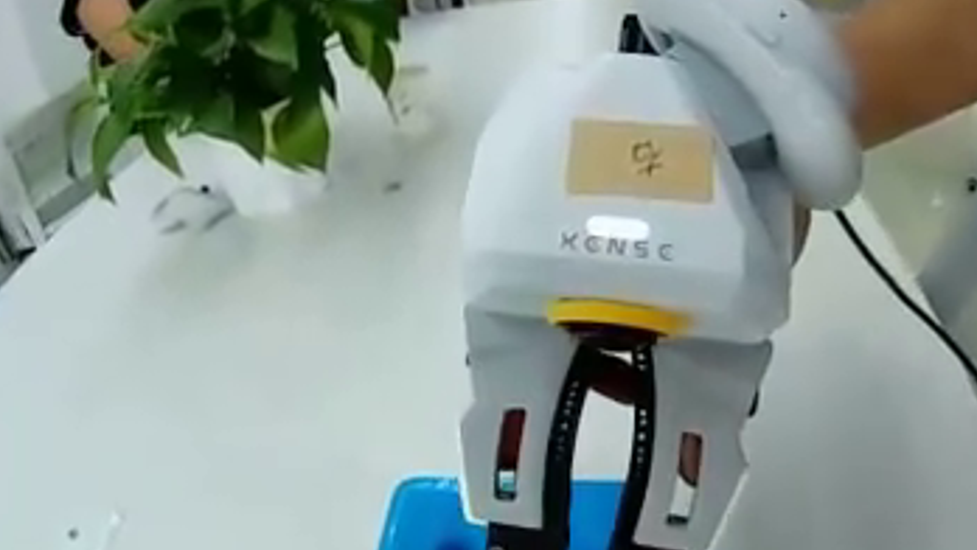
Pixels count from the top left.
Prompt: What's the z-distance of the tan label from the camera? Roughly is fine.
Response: 10 cm

